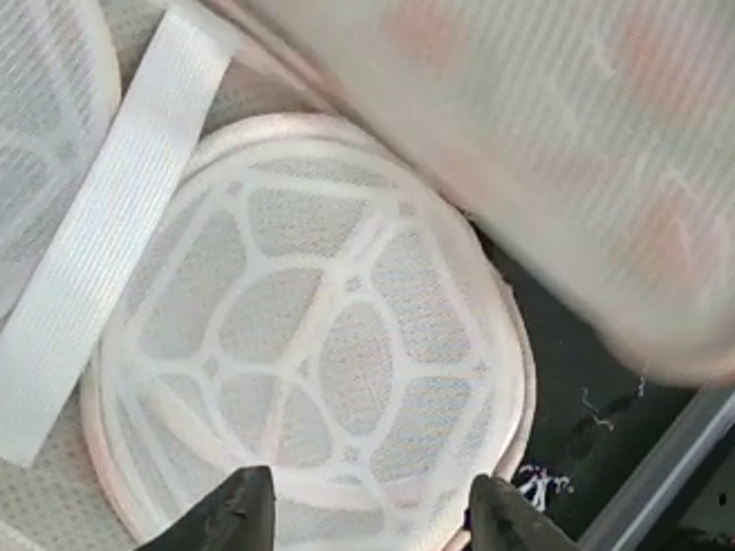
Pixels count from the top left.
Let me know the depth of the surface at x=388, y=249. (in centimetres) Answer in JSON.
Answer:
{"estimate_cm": 29.3}
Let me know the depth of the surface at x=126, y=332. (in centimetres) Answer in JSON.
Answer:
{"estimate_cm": 24.1}
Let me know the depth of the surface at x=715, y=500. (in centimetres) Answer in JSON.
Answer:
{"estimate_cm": 39.8}
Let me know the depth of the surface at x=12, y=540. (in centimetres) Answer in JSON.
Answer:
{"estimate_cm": 22.8}
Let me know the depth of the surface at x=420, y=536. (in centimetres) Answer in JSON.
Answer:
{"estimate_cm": 28.3}
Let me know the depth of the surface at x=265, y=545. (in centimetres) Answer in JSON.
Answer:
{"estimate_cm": 13.7}
